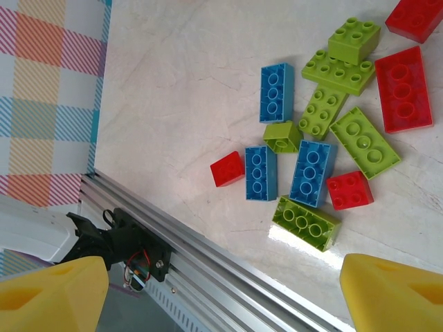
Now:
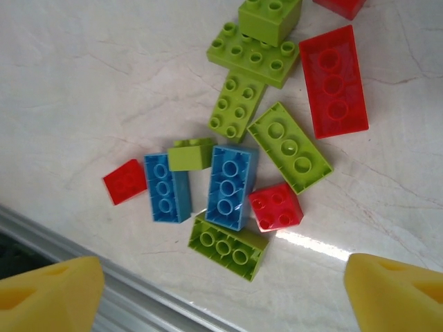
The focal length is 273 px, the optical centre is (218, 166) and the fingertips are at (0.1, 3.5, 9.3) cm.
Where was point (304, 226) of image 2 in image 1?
[373, 211]
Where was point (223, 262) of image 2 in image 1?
[300, 235]
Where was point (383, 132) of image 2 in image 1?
out of view
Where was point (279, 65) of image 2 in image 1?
[357, 78]
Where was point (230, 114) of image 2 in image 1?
[315, 116]
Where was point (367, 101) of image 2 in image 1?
[433, 104]
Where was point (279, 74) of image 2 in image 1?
[358, 84]
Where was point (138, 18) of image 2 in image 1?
[251, 50]
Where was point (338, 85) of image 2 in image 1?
[406, 91]
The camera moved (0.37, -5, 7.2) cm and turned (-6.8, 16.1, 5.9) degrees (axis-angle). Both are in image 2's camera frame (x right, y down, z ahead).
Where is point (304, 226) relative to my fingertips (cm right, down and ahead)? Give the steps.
Same point in image 1: (373, 211)
Lens distortion: small
Without the rotation = (373, 211) rotated by (6.8, -16.1, -5.9) degrees = (284, 164)
Disparity in y = 164 - 226 = -62 px
Pixels from centre = 164 - 166 = -2 px
Depth = (focal length · move down - pixels from centre · move ahead) / disparity = (273 · (-5) - (-2) · 7.2) / (-62) = (-1365 - (-14.4)) / (-62) = -1350.6 / (-62) = 21.8 cm
Right of the camera = (x - centre x) · depth / focal length = (304 - 218) · 21.8 / 273 = 6.9 cm
Down from the camera = (y - centre y) · depth / focal length = (226 - 166) · 21.8 / 273 = 4.8 cm
From the fingertips = (right, down, depth) - fingertips = (6.9, 4.8, 21.8) - (0.1, 3.5, 9.3) = (6.8, 1.3, 12.5) cm
Between the fingers? no
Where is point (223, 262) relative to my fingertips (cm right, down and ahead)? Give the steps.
Same point in image 1: (300, 235)
Lens distortion: small
Without the rotation = (300, 235) rotated by (6.8, -16.1, -5.9) degrees = (225, 195)
Disparity in y = 195 - 262 = -67 px
Pixels from centre = 195 - 166 = 29 px
Depth = (focal length · move down - pixels from centre · move ahead) / disparity = (273 · (-5) - 29 · 7.2) / (-67) = (-1365 - 208.8) / (-67) = -1573.8 / (-67) = 23.5 cm
Right of the camera = (x - centre x) · depth / focal length = (223 - 218) · 23.5 / 273 = 0.4 cm
Down from the camera = (y - centre y) · depth / focal length = (262 - 166) · 23.5 / 273 = 8.3 cm
From the fingertips = (right, down, depth) - fingertips = (0.4, 8.3, 23.5) - (0.1, 3.5, 9.3) = (0.3, 4.8, 14.2) cm
Between the fingers? no
